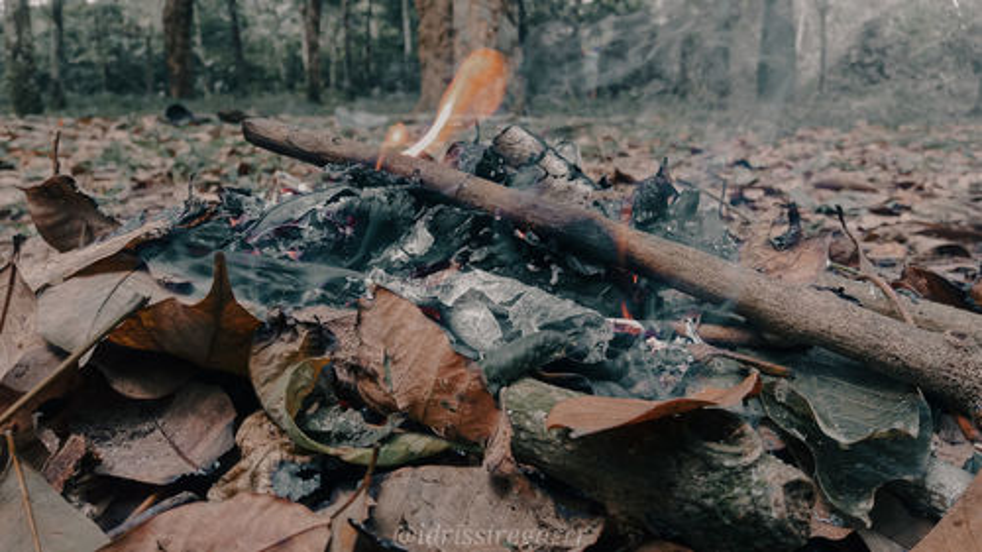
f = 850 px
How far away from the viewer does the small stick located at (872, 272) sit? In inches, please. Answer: 18.9 inches
